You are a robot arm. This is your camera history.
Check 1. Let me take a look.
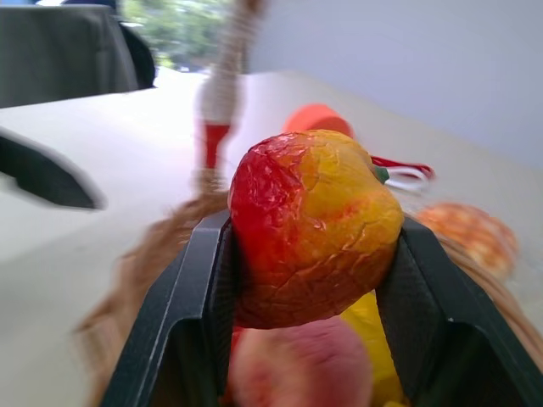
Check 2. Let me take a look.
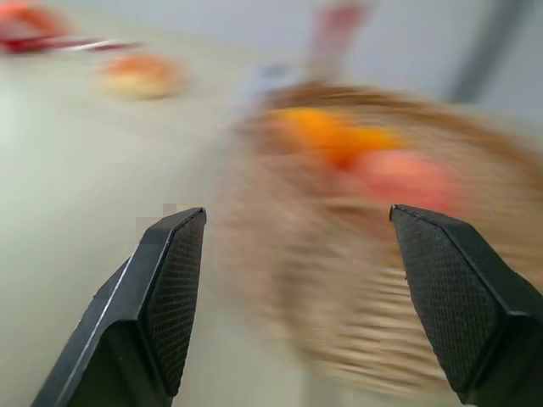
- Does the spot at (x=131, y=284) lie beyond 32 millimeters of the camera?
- yes
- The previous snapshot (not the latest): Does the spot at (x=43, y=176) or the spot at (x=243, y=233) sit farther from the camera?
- The spot at (x=43, y=176), I'd say.
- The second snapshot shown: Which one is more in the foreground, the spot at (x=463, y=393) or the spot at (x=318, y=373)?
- Pretty sure it's the spot at (x=463, y=393).
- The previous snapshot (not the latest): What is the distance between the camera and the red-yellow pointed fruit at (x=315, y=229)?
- Estimated at 71 millimeters.
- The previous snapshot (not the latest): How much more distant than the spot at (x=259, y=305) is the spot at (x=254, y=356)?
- It's 69 millimeters deeper.
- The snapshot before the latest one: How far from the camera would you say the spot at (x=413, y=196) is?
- About 447 millimeters.
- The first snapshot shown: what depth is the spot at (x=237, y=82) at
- It's about 169 millimeters away.
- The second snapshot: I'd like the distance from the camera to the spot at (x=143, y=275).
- Roughly 64 millimeters from the viewpoint.
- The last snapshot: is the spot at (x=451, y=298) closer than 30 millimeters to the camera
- no
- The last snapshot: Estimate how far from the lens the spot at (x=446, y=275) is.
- The spot at (x=446, y=275) sits about 72 millimeters away.
